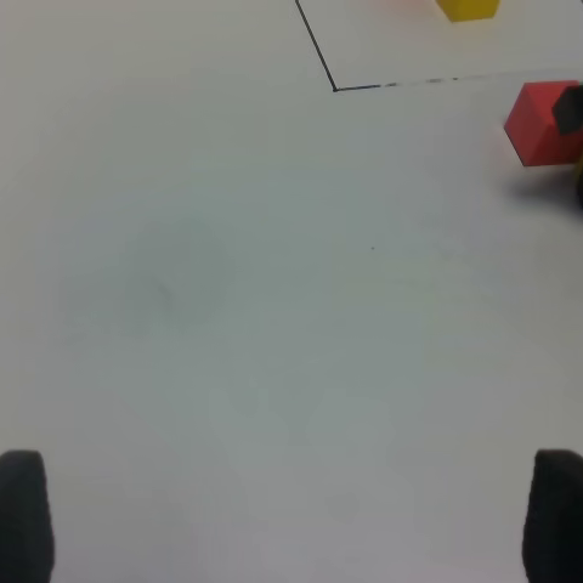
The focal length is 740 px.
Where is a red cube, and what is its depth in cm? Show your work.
Position in the image: (541, 120)
Endpoints: (544, 81), (549, 164)
Span in pixels = sqrt((549 - 544)**2 + (164 - 81)**2) = 83 px
Actual span ~ 5.2 cm
Distance = focal length * actual span / span in pixels = 740 * 5.2 / 83 = 46.4 cm
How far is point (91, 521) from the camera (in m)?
0.330
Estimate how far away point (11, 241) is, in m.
0.418
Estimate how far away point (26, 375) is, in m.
0.370
